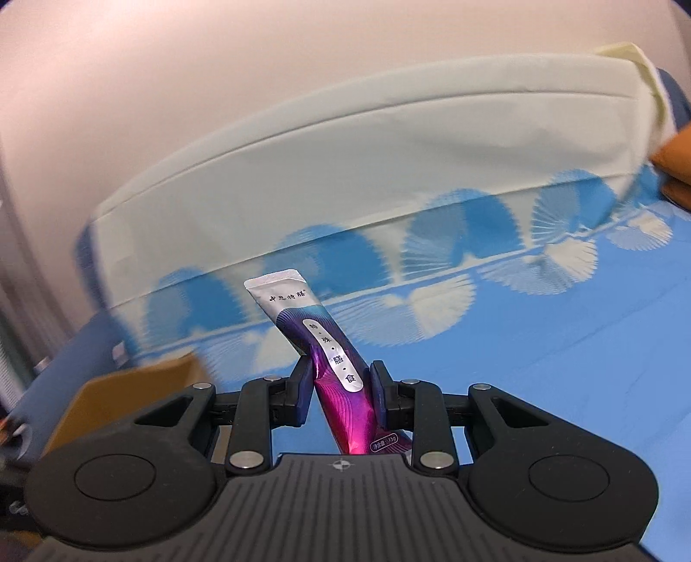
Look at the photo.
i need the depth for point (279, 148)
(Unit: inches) ~22.5 in.
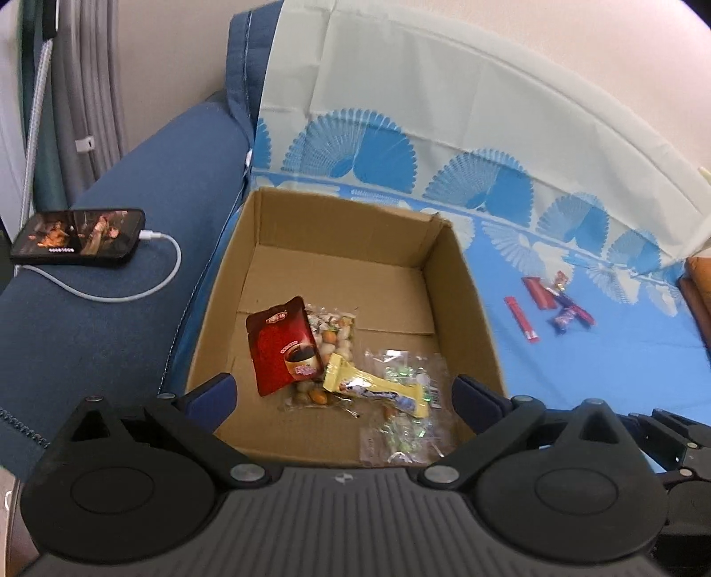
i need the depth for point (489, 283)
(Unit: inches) ~22.7 in.
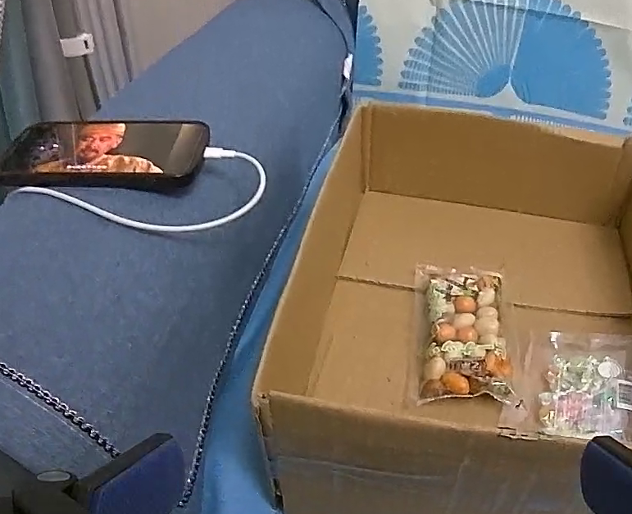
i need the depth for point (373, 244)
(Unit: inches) ~22.0 in.
